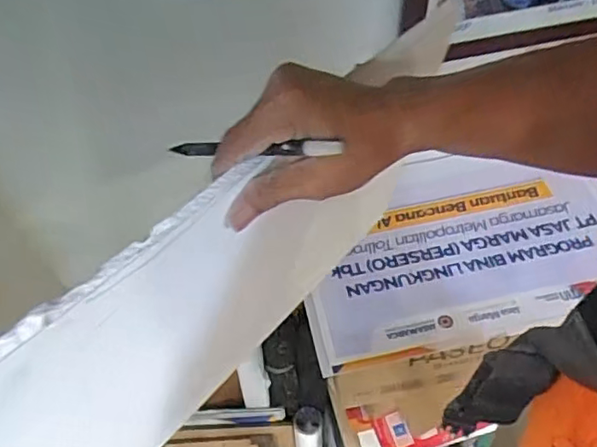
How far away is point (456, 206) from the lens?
53.34 inches

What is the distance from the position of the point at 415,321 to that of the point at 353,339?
13.7 centimetres

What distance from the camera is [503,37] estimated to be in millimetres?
1153

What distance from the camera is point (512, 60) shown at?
40.6cm

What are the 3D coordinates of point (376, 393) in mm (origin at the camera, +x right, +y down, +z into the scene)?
(184, 402, 1379)

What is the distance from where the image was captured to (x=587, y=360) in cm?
29.5

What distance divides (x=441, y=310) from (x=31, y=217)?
2.876 ft

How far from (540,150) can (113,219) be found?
1047 mm

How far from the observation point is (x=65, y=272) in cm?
138.9

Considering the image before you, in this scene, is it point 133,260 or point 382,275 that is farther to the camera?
point 382,275

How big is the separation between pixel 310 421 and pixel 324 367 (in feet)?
2.641

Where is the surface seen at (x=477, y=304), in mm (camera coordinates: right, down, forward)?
(356, 161, 1163)

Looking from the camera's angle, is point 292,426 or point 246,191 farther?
point 292,426

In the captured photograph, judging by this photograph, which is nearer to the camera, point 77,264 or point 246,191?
point 246,191

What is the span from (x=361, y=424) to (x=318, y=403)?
0.545ft

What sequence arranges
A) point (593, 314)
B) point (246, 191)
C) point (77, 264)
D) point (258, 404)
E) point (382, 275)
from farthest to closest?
1. point (258, 404)
2. point (77, 264)
3. point (382, 275)
4. point (246, 191)
5. point (593, 314)

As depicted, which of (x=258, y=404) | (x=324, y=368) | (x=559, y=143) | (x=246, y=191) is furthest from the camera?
(x=258, y=404)

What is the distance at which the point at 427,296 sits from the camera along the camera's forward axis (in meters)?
1.196

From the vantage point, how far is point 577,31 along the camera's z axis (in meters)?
1.174

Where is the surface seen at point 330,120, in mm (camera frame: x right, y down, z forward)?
(19, -60, 339)

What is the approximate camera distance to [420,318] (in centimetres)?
115.9

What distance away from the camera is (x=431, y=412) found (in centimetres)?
143.7

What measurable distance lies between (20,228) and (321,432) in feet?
3.648
